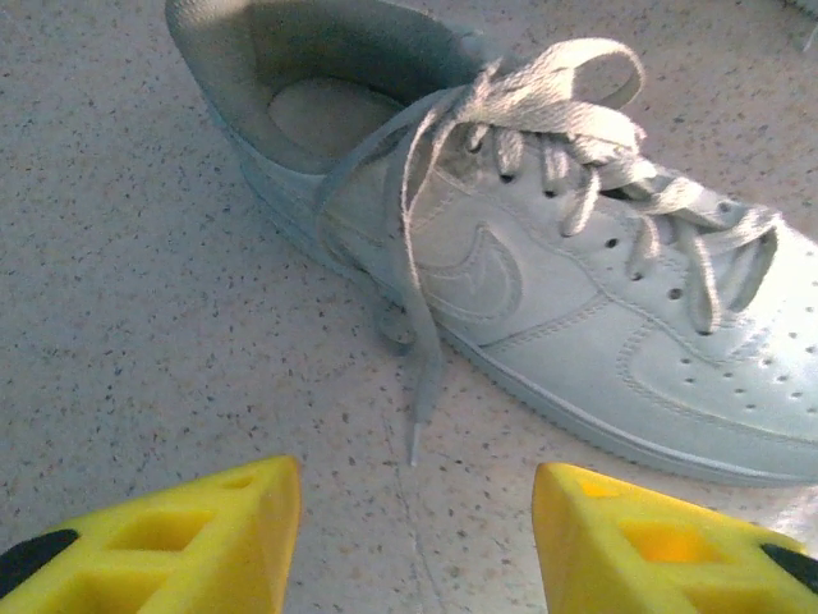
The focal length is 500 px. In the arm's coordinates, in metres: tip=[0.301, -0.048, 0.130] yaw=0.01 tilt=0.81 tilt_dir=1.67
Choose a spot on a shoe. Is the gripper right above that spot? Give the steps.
Shoe: at (640, 303)
Where the gripper would land: (445, 483)
Offset right in the image ≈ 0.066 m
Offset up in the image ≈ 0.054 m
Image right, in the arm's axes = (cos(yaw), sin(yaw)) = (cos(0.01), sin(0.01)) = (1.000, 0.010)
Image up, in the arm's axes = (-sin(yaw), cos(yaw)) = (-0.010, 1.000)
Move = offset right * image right + offset up * image up = 0.066 * (1.000, 0.010) + 0.054 * (-0.010, 1.000) = (0.065, 0.055) m
New position = tip + move = (0.301, -0.048) + (0.065, 0.055) = (0.366, 0.007) m
Length of the move = sqrt(0.065^2 + 0.055^2) = 0.085 m
Lined up (within 0.02 m)? 0.085 >= 0.02, so no
